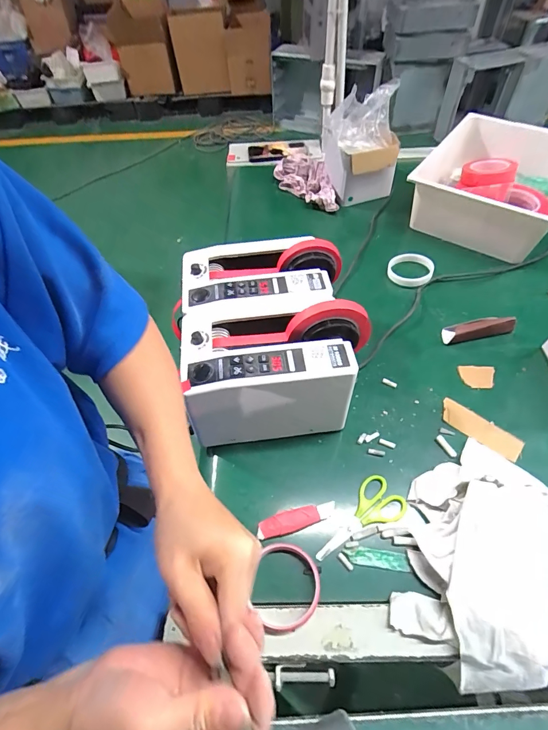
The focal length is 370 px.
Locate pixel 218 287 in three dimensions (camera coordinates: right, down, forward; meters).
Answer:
(-0.078, -0.107, 0.515)

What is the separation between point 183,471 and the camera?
26.2 centimetres

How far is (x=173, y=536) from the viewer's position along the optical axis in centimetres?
22.5

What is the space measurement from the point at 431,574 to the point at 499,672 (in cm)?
9.7

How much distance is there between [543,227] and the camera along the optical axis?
662 mm

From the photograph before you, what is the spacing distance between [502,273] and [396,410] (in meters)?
0.401

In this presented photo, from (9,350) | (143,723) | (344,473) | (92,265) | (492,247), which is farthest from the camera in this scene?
(492,247)

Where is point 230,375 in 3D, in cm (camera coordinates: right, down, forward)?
(-5.1, 1.2, 42.6)

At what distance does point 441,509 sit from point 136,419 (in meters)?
0.385

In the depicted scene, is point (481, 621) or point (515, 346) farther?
point (515, 346)

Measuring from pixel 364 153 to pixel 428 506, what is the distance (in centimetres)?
71.1

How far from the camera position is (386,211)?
33.64 inches

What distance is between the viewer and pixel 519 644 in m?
0.358

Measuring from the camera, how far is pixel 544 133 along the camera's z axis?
85.8 centimetres

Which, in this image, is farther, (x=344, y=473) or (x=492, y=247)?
(x=492, y=247)

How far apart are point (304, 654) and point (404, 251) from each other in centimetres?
67.9

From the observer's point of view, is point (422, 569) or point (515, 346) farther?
point (515, 346)

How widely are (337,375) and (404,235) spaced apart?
54.4cm

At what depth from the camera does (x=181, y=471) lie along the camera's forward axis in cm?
26.1

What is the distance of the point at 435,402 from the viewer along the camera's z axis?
1.847 feet

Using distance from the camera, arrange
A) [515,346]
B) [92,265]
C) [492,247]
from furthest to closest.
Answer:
[492,247], [515,346], [92,265]

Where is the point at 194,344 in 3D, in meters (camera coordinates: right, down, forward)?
(-0.100, -0.026, 0.462)

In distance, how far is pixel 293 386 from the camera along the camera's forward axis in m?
0.433
